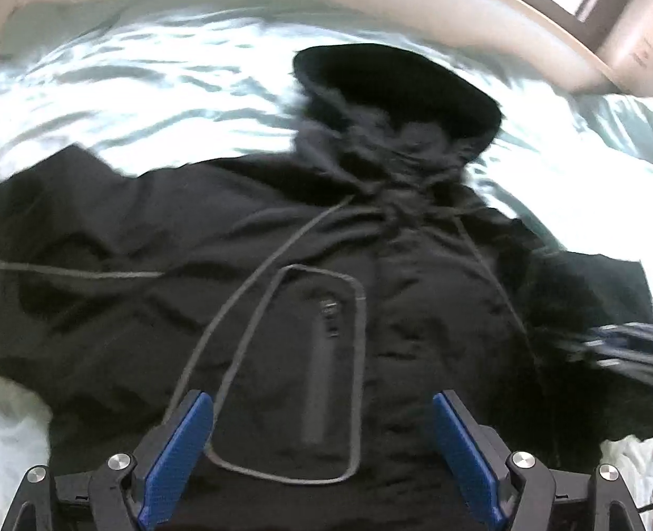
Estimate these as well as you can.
From where the camera sits, does pixel (240, 529) lie nearer than pixel (555, 125)?
A: No B: Yes
B: Yes
From where the camera sits, does pixel (216, 464) lie nearer than pixel (580, 183)?
A: No B: Yes
B: Yes
From where the camera sits, does pixel (201, 512) lie nearer than pixel (351, 420)?
A: Yes B: No
A: Yes
If you stretched a string from pixel (361, 529) straight to pixel (201, 512), how long would it be?
A: 0.532 m B: 1.153 m C: 0.246 m D: 0.114 m
D: 0.114 m
Range to pixel (361, 529)?
A: 0.045 m B: 0.087 m C: 0.338 m D: 0.172 m
D: 0.172 m
What is the direct line distance between pixel (216, 464) and pixel (240, 529)?
A: 0.049 m B: 0.025 m
A: 0.049 m
